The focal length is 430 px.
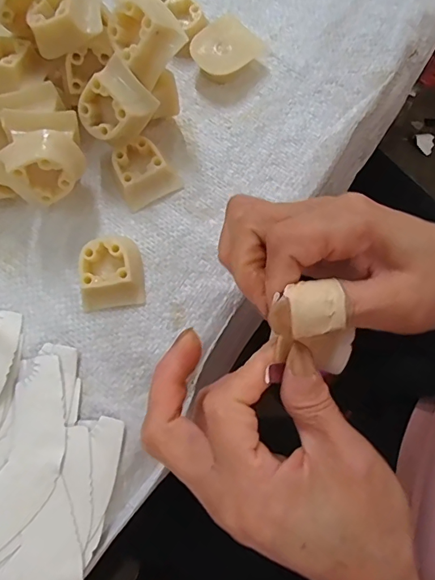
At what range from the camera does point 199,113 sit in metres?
0.294

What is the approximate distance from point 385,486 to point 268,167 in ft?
0.658

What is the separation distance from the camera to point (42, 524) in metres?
0.239

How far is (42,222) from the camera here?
282 mm

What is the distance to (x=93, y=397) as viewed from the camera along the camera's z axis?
258 millimetres

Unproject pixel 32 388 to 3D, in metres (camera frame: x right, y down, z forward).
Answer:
(-0.107, 0.057, 0.253)

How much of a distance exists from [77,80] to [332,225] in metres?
0.187

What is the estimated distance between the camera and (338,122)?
0.290 metres

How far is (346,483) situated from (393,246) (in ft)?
0.309

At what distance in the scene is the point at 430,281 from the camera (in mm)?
175

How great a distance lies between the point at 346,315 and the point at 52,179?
18.5 cm

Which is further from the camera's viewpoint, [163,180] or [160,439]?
[163,180]

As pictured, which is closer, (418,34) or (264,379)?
(264,379)

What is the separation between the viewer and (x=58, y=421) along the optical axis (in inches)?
9.84

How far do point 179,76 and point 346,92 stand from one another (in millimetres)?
118

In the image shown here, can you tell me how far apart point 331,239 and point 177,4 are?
231mm

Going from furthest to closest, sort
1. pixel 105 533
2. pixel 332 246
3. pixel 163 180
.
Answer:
pixel 163 180, pixel 105 533, pixel 332 246

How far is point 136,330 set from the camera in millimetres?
266

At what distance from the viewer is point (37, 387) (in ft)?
0.828

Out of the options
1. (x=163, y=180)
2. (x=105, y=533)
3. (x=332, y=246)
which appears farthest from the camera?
(x=163, y=180)

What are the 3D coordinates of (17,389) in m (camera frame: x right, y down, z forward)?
(-0.116, 0.058, 0.256)

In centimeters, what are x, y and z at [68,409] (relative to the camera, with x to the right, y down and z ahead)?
(-8.6, 6.8, 25.3)
